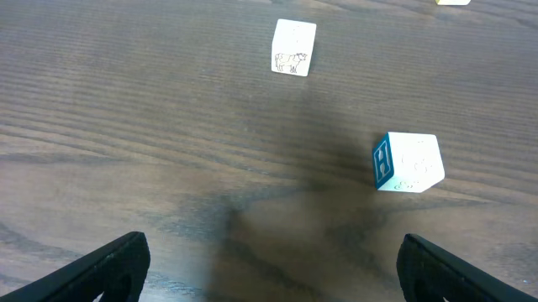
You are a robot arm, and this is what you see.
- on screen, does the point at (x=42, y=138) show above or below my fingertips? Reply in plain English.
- In the photo, the point at (x=42, y=138) is above the fingertips.
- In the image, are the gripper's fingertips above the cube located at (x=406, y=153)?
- No.
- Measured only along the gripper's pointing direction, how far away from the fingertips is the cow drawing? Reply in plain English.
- Roughly 0.153 metres ahead of the tips.
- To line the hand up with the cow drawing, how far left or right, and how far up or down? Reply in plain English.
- Jog 0.011 metres right and 0.043 metres up.
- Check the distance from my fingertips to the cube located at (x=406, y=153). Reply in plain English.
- roughly 0.114 metres
